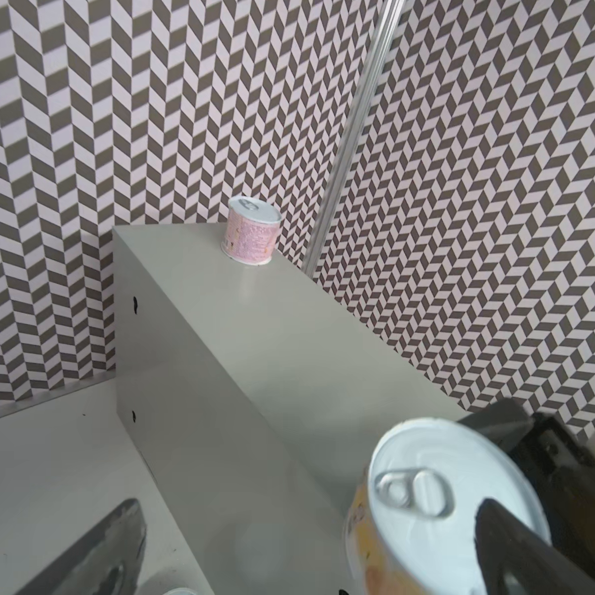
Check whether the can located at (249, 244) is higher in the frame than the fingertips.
Yes.
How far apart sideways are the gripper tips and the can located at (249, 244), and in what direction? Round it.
Probably 6 centimeters to the left.
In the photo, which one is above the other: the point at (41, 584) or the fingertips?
The fingertips appear above the point at (41, 584) in the photo.
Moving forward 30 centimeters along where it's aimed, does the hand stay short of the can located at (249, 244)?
yes
